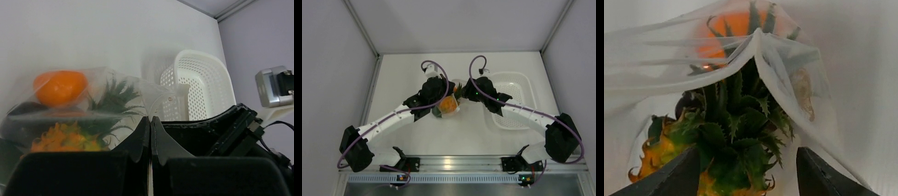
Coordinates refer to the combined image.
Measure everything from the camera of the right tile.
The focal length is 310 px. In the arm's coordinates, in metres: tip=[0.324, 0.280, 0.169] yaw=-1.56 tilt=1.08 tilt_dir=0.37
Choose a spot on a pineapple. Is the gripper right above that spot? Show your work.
Pineapple: pixel (716, 164)
Going straight down, the gripper lands at: (838, 148)
Offset right in the picture ≈ -0.048 m
Offset up in the picture ≈ -0.009 m
Picture right, in the arm's axes = (cos(yaw), sin(yaw)) = (cos(-1.56), sin(-1.56)) = (0.011, -1.000)
Picture up, in the arm's axes = (-sin(yaw), cos(yaw)) = (1.000, 0.011)
Move = offset right · picture right + offset up · picture up = -0.048 · (0.011, -1.000) + (-0.009) · (1.000, 0.011) = (-0.010, 0.048) m
New position = tip + move = (0.324, 0.280) + (-0.010, 0.048) = (0.314, 0.328) m
Length of the move = √((-0.010)² + 0.048²) = 0.049 m
Lined up (within 0.02 m)? 0.049 ≥ 0.02, so no
